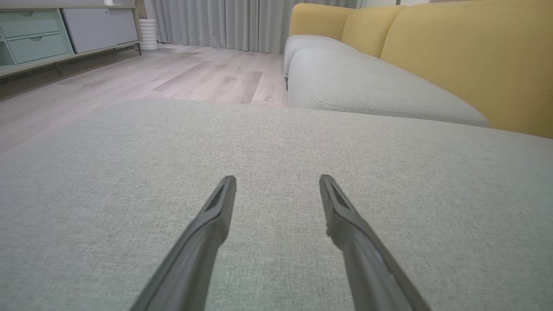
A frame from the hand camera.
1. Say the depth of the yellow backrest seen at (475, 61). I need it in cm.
From the lens, the yellow backrest seen at (475, 61) is about 71 centimeters away.
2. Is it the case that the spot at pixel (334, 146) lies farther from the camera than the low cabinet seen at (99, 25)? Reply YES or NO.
NO
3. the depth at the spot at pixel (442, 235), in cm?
The spot at pixel (442, 235) appears at a camera distance of 17 centimeters.
